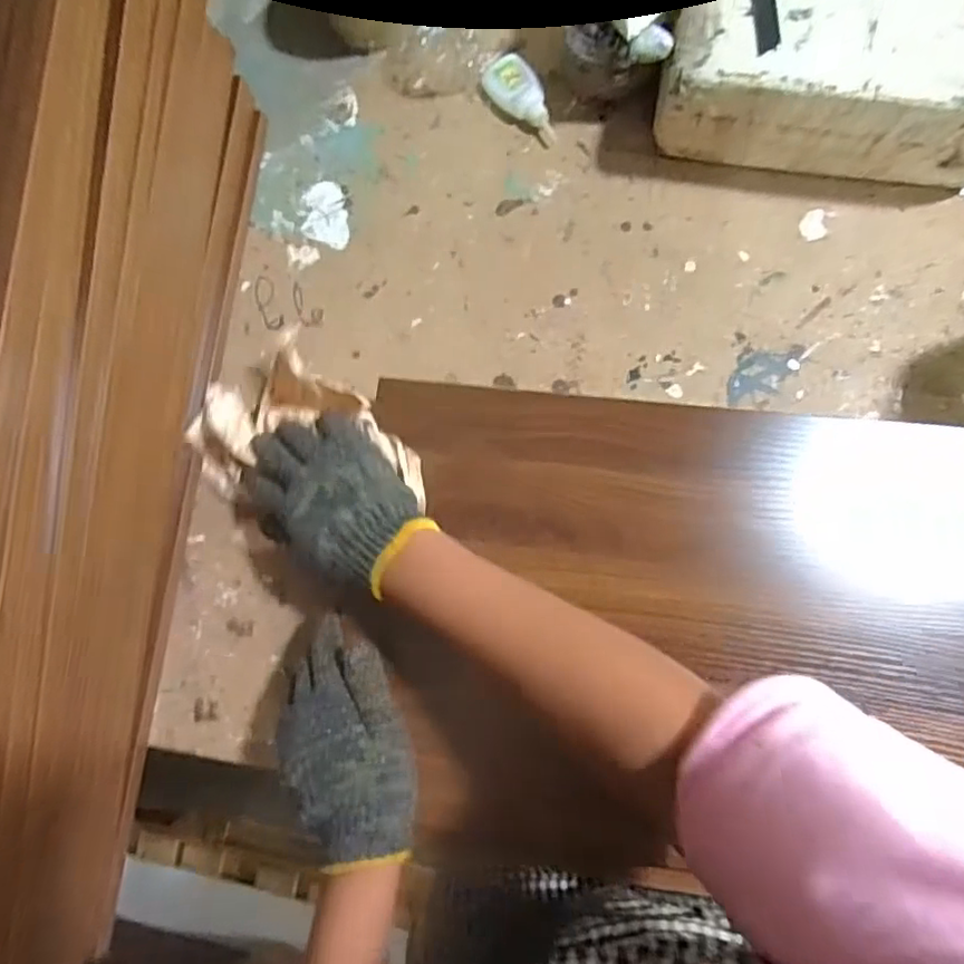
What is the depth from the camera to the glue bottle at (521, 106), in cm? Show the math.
Edges: (488, 62), (555, 141)
Actual size across the view: about 9.1 cm
Size in pixels = sqrt((555 - 488)^2 + (141 - 62)^2) = 104 px
Focal length: about 660 px
Depth = focal length * actual size / size in pixels = 660 * 9.1 / 104 = 57.8 cm
